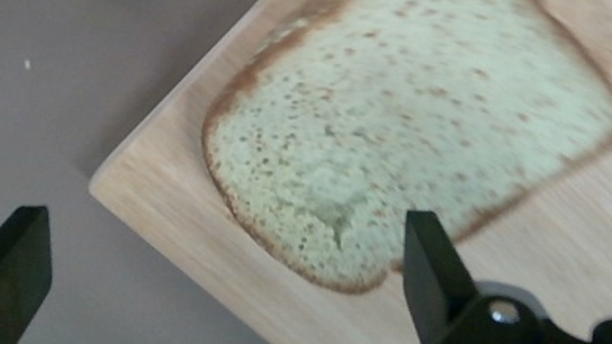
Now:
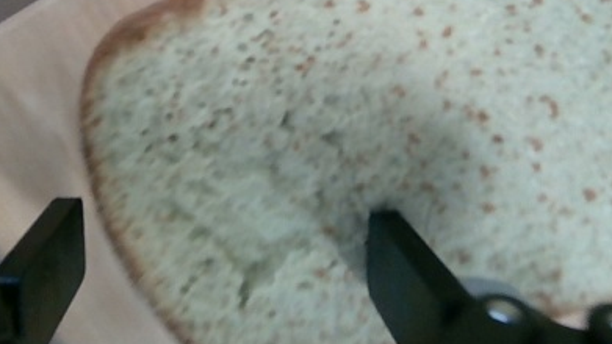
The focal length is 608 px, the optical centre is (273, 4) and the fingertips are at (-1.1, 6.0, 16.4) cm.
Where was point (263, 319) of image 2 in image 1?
[354, 250]
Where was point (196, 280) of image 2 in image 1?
[306, 239]
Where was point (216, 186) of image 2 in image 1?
[300, 181]
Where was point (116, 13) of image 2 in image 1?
[207, 102]
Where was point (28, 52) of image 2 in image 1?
[162, 141]
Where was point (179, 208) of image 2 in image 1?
[282, 200]
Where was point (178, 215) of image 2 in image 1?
[283, 204]
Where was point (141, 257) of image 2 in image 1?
[269, 235]
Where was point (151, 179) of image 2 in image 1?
[260, 188]
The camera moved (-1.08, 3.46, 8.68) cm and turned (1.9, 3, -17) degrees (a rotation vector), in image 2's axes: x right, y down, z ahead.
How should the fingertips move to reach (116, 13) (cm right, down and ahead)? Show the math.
In image 1: (207, 102)
Lens distortion: small
Corrected for the turn = (207, 102) rotated by (-1.9, -3, 17) degrees = (145, 95)
Shift in y = 95 − 13 = 82 px
Pixels from centre = 95 − 4 = 91 px
Depth = (focal length × move down − pixels from centre × move ahead) ÷ shift = (608 × 3.46 − 91 × 8.68) ÷ 82 = (2103.68 − 789.88) ÷ 82 = 1313.8 ÷ 82 = 16.0 cm
Right of the camera = (x − centre x) × depth ÷ focal length = (116 − 273) × 16.0 ÷ 608 = -4.1 cm
Down from the camera = (y − centre y) × depth ÷ focal length = (13 − 4) × 16.0 ÷ 608 = 0.2 cm
Offset = (right, down, depth) − fingertips = (-4.1, 0.2, 16.0) − (-1.1, 6.0, 16.4) = (-3.0, -5.8, -0.4) cm
Between the fingers? no
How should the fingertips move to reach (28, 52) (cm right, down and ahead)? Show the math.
In image 1: (162, 141)
Lens distortion: small
Corrected for the turn = (162, 141) rotated by (-1.9, -3, 17) degrees = (89, 120)
Shift in y = 120 − 52 = 68 px
Pixels from centre = 120 − 4 = 116 px
Depth = (focal length × move down − pixels from centre × move ahead) ÷ shift = (608 × 3.46 − 116 × 8.68) ÷ 68 = (2103.68 − 1006.88) ÷ 68 = 1096.8 ÷ 68 = 16.1 cm
Right of the camera = (x − centre x) × depth ÷ focal length = (28 − 273) × 16.1 ÷ 608 = -6.5 cm
Down from the camera = (y − centre y) × depth ÷ focal length = (52 − 4) × 16.1 ÷ 608 = 1.3 cm
Offset = (right, down, depth) − fingertips = (-6.5, 1.3, 16.1) − (-1.1, 6.0, 16.4) = (-5.4, -4.7, -0.3) cm
Between the fingers? no
